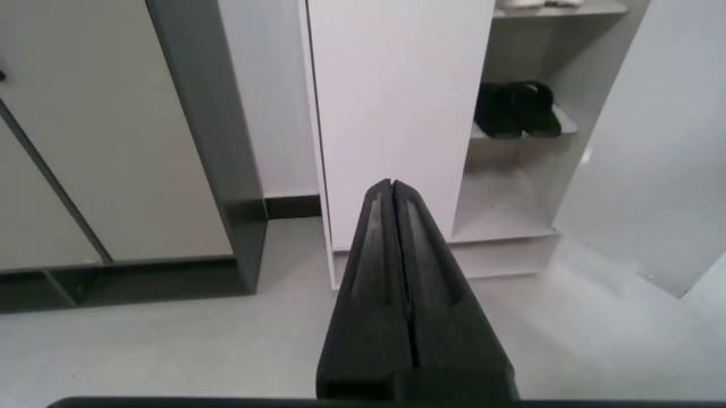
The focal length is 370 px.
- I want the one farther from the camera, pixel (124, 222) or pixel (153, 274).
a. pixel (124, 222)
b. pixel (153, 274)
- b
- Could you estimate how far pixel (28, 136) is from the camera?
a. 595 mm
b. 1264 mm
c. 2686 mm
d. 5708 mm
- a
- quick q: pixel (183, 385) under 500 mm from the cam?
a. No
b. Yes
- a
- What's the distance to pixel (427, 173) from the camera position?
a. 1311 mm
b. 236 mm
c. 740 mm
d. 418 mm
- c
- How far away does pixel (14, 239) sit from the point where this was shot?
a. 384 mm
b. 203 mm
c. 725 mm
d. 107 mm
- c
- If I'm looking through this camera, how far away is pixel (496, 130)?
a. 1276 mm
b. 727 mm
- b
